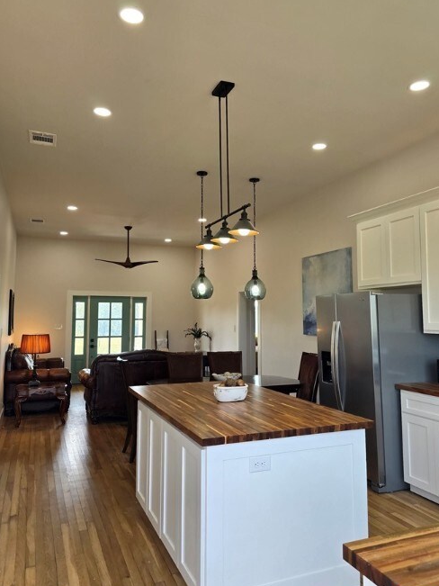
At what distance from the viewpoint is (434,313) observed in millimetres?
3661

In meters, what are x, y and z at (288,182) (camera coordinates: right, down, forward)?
(0.89, -1.43, 5.56)

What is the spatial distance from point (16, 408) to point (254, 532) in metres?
4.92

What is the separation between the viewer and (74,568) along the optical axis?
263 centimetres

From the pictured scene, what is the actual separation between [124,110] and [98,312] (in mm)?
7172

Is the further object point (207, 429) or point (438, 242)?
point (438, 242)

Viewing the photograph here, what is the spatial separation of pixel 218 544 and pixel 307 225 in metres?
4.75

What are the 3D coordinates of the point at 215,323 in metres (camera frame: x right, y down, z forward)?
(-0.09, 0.68, 9.78)

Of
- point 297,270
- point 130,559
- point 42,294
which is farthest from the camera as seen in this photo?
point 42,294

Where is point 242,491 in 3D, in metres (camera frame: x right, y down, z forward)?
(0.11, 0.97, 2.17)

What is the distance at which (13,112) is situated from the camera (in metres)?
3.70

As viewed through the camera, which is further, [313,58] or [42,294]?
[42,294]

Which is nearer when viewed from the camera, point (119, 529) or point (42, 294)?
point (119, 529)

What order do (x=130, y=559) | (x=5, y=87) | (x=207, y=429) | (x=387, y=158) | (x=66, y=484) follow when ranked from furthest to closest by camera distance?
(x=387, y=158)
(x=66, y=484)
(x=5, y=87)
(x=130, y=559)
(x=207, y=429)

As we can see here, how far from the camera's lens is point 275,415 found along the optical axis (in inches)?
102

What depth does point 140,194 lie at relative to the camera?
6192 millimetres

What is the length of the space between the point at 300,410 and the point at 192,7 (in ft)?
8.07

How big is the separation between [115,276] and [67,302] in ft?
4.08

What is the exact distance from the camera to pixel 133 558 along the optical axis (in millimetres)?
2718

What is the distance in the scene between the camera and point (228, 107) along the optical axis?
11.7ft

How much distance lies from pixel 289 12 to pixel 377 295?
2.36 meters

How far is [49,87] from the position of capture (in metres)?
3.28

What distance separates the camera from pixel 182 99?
344 centimetres
